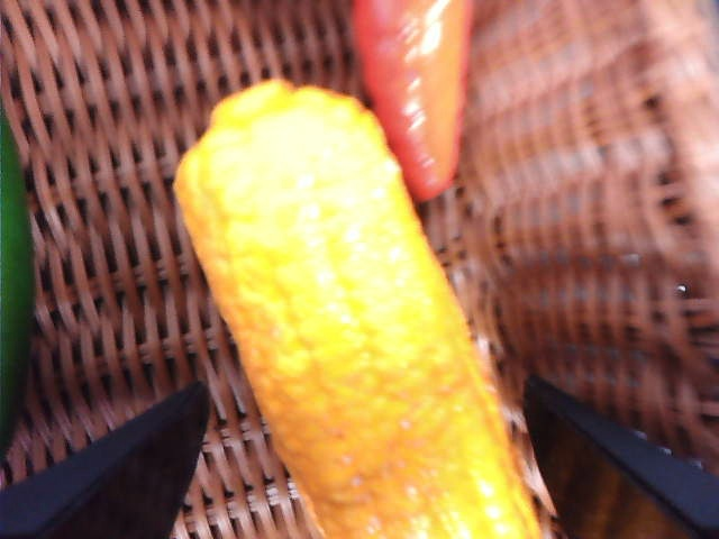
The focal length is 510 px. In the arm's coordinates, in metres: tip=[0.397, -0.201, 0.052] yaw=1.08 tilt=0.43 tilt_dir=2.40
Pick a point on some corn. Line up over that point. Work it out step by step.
Corn: pixel (347, 338)
Where the gripper would land: (372, 392)
Gap right in the picture ≈ -0.008 m
Gap up in the picture ≈ 0.016 m
Picture right, in the arm's axes = (cos(yaw), sin(yaw)) = (cos(1.08), sin(1.08)) = (0.471, 0.882)
Picture up, in the arm's axes = (-sin(yaw), cos(yaw)) = (-0.882, 0.471)
Move = gap right × picture right + gap up × picture up = -0.008 × (0.471, 0.882) + 0.016 × (-0.882, 0.471) = (-0.018, 0.000) m
Target = tip + move = (0.397, -0.201) + (-0.018, 0.000) = (0.379, -0.201) m
Distance to move = √((-0.018)² + 0.000²) = 0.018 m
Lined up to begin with (within 0.02 m)? 0.018 < 0.02, so yes
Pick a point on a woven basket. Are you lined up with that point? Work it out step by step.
Woven basket: pixel (561, 226)
Where the gripper would land: (372, 392)
Gap right in the picture ≈ 0.042 m
Gap up in the picture ≈ 0.040 m
Picture right, in the arm's axes = (cos(yaw), sin(yaw)) = (cos(1.08), sin(1.08)) = (0.471, 0.882)
Picture up, in the arm's axes = (-sin(yaw), cos(yaw)) = (-0.882, 0.471)
Move = gap right × picture right + gap up × picture up = 0.042 × (0.471, 0.882) + 0.040 × (-0.882, 0.471) = (-0.015, 0.056) m
Target = tip + move = (0.397, -0.201) + (-0.015, 0.056) = (0.382, -0.145) m
Distance to move = √((-0.015)² + 0.056²) = 0.058 m
Lined up (within 0.02 m)? 0.058 ≥ 0.02, so no
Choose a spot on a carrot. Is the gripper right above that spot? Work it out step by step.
Carrot: pixel (417, 79)
Where the gripper would land: (372, 392)
Gap right in the picture ≈ 0.009 m
Gap up in the picture ≈ 0.072 m
Picture right, in the arm's axes = (cos(yaw), sin(yaw)) = (cos(1.08), sin(1.08)) = (0.471, 0.882)
Picture up, in the arm's axes = (-sin(yaw), cos(yaw)) = (-0.882, 0.471)
Move = gap right × picture right + gap up × picture up = 0.009 × (0.471, 0.882) + 0.072 × (-0.882, 0.471) = (-0.059, 0.042) m
Target = tip + move = (0.397, -0.201) + (-0.059, 0.042) = (0.338, -0.159) m
Distance to move = √((-0.059)² + 0.042²) = 0.072 m
Lined up (within 0.02 m)? 0.072 ≥ 0.02, so no
